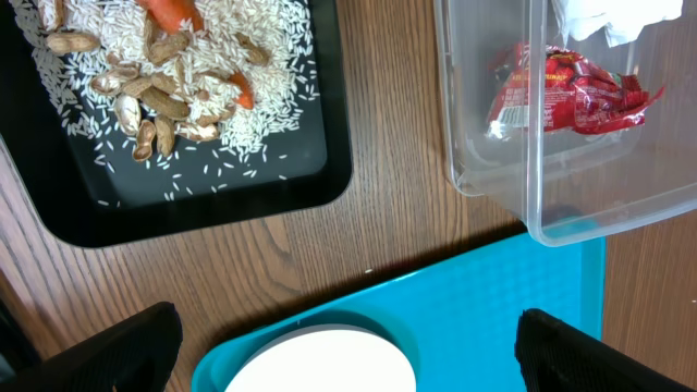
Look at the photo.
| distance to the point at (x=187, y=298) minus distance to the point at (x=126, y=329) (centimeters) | 20.6 |
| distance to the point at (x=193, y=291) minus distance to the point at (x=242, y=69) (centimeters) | 5.8 |
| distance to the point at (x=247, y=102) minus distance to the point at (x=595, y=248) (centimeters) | -13.2 |
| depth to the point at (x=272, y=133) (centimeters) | 25.2 |
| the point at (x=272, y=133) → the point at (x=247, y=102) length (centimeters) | 2.9 |
